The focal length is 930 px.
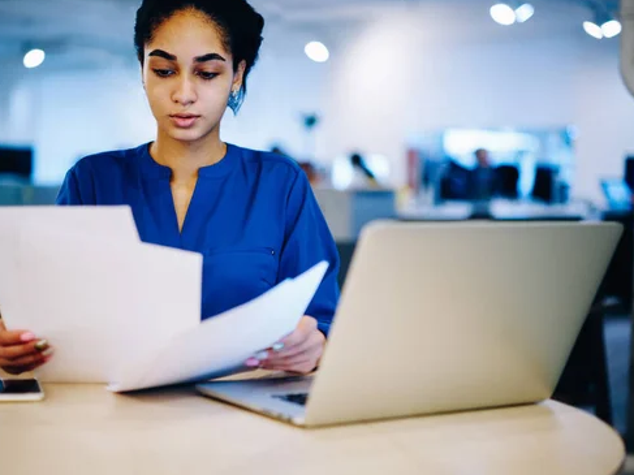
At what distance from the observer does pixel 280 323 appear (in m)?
1.20

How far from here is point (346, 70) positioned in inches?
540

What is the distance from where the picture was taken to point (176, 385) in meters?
1.33

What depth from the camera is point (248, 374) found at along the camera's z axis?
56.6 inches

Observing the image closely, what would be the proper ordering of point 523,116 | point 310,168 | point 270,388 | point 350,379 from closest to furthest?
1. point 350,379
2. point 270,388
3. point 310,168
4. point 523,116

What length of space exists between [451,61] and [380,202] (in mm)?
5830

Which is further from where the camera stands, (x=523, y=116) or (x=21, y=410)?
(x=523, y=116)

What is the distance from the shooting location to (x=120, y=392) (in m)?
1.27

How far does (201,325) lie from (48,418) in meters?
0.23

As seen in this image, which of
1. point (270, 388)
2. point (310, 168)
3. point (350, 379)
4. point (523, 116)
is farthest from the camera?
point (523, 116)

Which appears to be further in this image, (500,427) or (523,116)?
(523,116)

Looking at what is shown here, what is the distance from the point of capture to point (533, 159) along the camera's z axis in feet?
40.6

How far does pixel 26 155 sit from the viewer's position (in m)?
11.3

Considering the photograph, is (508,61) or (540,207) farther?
(508,61)

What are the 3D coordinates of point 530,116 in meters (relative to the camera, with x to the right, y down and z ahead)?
(2.93, -1.66, 12.87)

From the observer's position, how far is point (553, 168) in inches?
404

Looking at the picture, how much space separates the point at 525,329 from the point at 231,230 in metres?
0.68

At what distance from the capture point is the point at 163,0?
1651 mm

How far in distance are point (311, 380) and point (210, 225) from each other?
40 cm

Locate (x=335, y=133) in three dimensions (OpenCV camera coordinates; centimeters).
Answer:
(27, -155, 1385)

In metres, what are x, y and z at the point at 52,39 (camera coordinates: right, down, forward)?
(-4.67, -3.50, 16.29)

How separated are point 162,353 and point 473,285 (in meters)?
0.39

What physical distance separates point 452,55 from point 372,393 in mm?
12731
